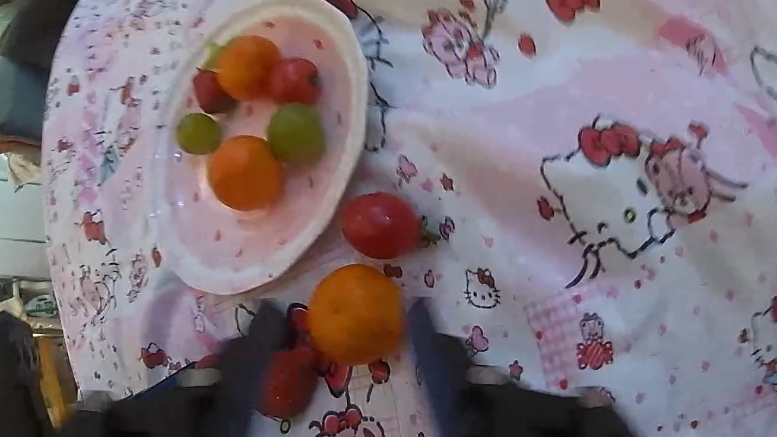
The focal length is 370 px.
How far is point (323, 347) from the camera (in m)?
0.139
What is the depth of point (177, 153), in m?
0.270
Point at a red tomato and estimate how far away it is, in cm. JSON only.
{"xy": [380, 225], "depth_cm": 15.0}
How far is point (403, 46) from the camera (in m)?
0.175
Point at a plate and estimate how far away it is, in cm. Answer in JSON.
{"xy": [222, 250], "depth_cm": 23.1}
